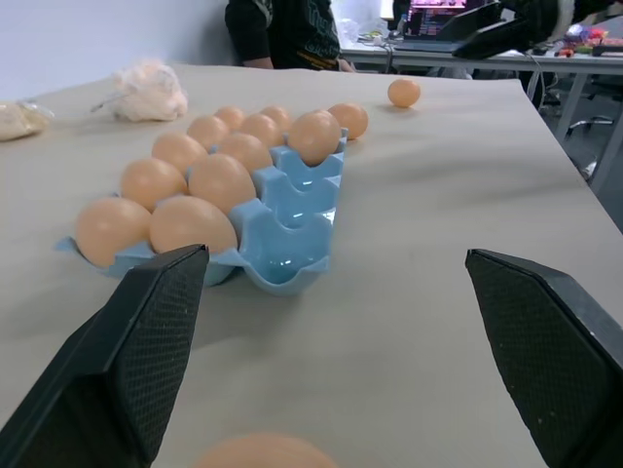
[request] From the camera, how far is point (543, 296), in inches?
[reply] approx. 2.8 inches
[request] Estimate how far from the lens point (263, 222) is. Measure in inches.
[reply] approx. 8.4 inches
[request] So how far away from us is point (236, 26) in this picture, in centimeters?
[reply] approx. 100.4 centimeters
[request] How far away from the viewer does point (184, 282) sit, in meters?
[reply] approx. 0.087 meters
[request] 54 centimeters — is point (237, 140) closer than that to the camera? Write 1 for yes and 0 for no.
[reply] 1
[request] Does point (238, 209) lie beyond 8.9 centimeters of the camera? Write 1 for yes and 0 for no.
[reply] 1
